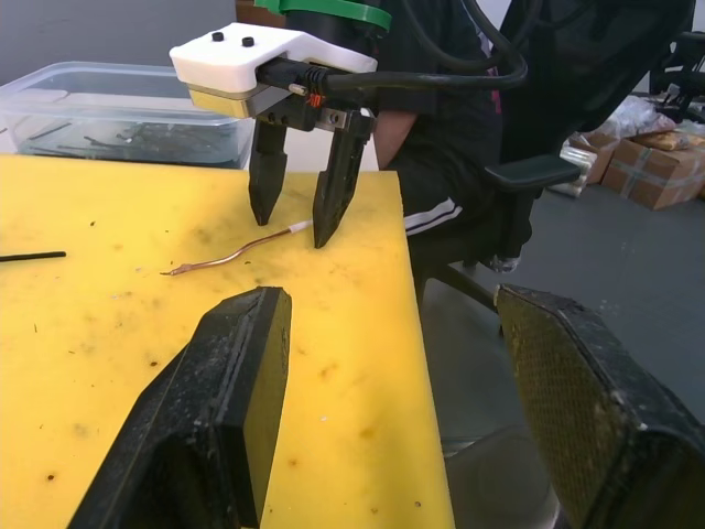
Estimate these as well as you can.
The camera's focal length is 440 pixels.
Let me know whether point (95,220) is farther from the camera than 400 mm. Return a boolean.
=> False
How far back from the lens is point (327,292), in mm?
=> Seen from the camera, point (327,292) lies at a depth of 226 mm.
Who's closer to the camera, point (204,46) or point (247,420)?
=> Looking at point (204,46) and point (247,420), the camera sits closer to point (247,420).
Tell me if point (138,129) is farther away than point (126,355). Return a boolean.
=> True
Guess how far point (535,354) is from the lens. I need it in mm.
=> In this image, the depth of point (535,354) is roughly 80 mm.
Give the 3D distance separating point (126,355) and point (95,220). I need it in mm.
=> distance from point (126,355) to point (95,220) is roughly 125 mm
